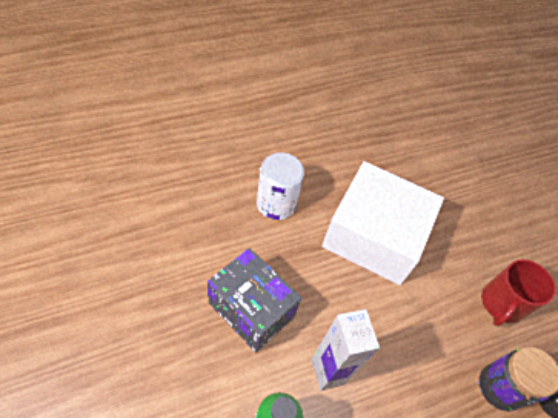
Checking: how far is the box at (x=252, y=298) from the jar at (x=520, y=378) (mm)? 392 millimetres
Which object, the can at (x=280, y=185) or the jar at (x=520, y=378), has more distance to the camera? the can
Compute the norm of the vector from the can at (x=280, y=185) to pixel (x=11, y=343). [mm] 482 millimetres
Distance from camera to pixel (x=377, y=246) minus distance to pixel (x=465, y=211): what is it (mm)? -159 millimetres
